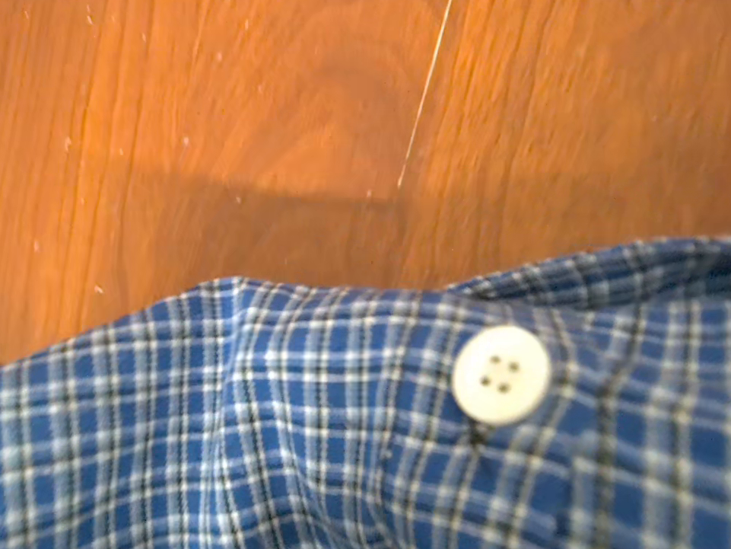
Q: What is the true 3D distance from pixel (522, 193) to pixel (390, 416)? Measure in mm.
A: 61 mm
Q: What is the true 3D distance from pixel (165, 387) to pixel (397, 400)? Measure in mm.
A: 44 mm
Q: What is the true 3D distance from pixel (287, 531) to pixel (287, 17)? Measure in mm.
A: 112 mm
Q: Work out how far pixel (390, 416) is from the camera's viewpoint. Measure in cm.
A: 8.1 cm
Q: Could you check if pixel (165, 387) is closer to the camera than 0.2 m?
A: yes
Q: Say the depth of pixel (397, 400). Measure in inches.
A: 3.2 in
